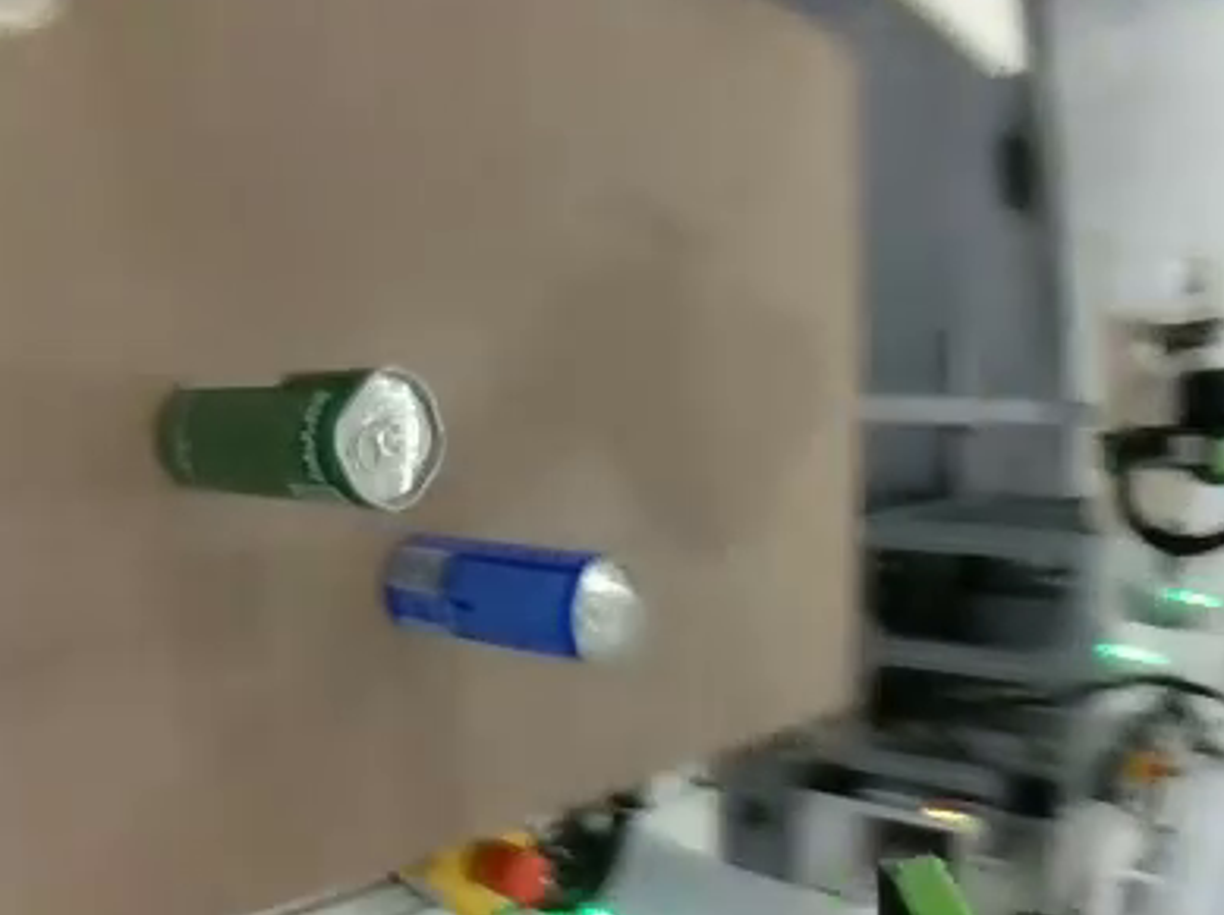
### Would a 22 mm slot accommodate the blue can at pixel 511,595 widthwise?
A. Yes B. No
B. No

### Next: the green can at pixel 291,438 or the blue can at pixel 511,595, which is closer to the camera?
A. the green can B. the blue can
A. the green can

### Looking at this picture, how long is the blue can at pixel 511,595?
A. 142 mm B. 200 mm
A. 142 mm

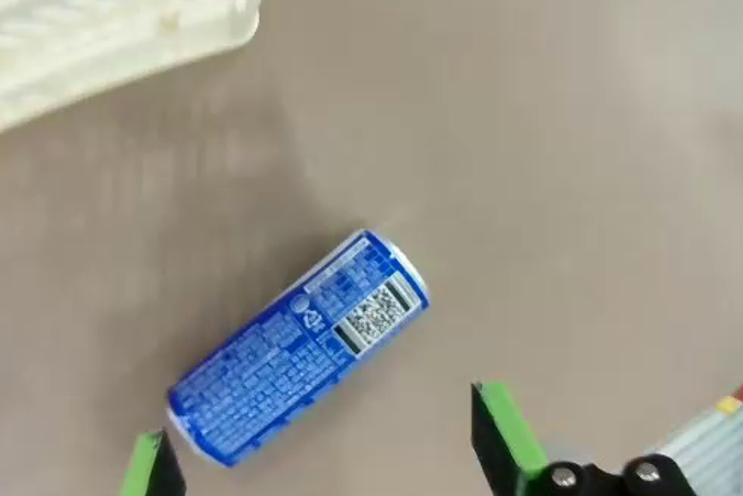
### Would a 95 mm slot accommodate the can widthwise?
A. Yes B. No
A. Yes

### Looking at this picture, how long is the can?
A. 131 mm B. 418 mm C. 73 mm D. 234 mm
A. 131 mm

